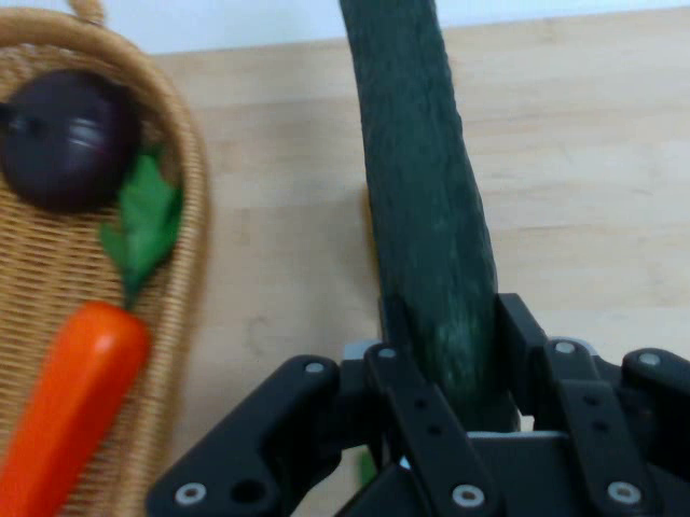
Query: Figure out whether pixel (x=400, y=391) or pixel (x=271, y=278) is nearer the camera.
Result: Pixel (x=400, y=391).
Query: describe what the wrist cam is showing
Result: A black gripper is around a long dark green cucumber over a light wood surface, with a wicker basket on the left holding an orange carrot and a round dark purple vegetable.
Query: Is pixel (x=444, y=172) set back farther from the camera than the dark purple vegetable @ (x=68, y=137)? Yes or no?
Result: No.
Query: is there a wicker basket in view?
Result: Yes, there's a wicker basket on the left side.
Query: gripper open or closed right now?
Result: It's partly open, with its fingers on either side of the cucumber.
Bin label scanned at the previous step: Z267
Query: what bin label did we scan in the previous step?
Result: The scanned bin label was Z267.
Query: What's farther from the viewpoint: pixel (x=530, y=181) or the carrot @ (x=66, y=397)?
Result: Pixel (x=530, y=181).
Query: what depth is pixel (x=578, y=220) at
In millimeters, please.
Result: About 366 mm.
